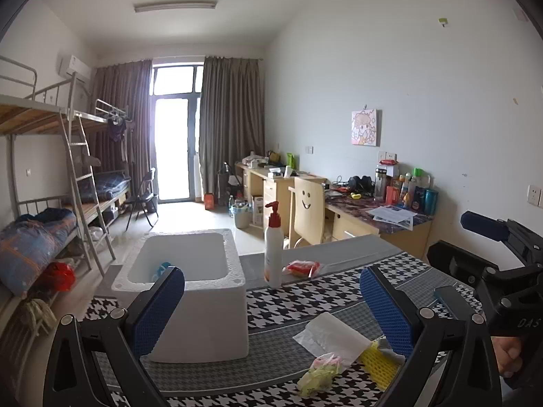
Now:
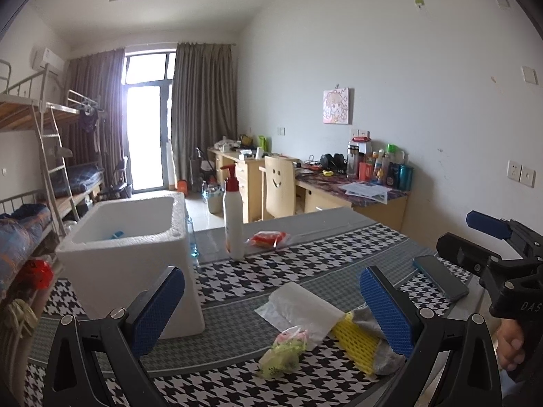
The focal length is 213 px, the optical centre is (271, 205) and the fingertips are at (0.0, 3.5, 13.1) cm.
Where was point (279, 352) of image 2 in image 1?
[317, 376]
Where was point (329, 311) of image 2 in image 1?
[358, 339]
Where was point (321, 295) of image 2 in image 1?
[351, 324]
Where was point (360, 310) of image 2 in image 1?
[384, 339]
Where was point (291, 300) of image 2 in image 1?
[326, 329]
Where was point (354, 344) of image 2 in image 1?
[377, 369]
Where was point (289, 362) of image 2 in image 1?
[324, 384]
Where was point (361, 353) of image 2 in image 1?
[382, 376]
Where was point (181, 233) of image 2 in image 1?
[241, 279]
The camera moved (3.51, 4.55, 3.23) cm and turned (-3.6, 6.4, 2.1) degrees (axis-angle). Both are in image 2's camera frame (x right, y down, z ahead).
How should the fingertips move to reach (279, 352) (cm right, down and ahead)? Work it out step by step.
In image 1: (317, 376)
Lens distortion: too large to triangulate
Depth ≈ 19.6 cm
Right of the camera ≈ 0.9 cm
Down from the camera ≈ 16.4 cm
Offset = (right, down, depth) - fingertips = (0.9, 16.4, 19.6) - (0.0, 3.5, 13.1) = (0.9, 12.9, 6.5) cm
Would closing now pinch that exact spot? no
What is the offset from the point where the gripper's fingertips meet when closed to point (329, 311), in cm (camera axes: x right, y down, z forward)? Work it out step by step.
In image 1: (358, 339)
Lens distortion: too large to triangulate
Depth ≈ 27.4 cm
Right of the camera ≈ 8.3 cm
Down from the camera ≈ 15.3 cm
Offset = (right, down, depth) - fingertips = (8.3, 15.3, 27.4) - (0.0, 3.5, 13.1) = (8.3, 11.8, 14.3) cm
Would closing now pinch that exact spot? no
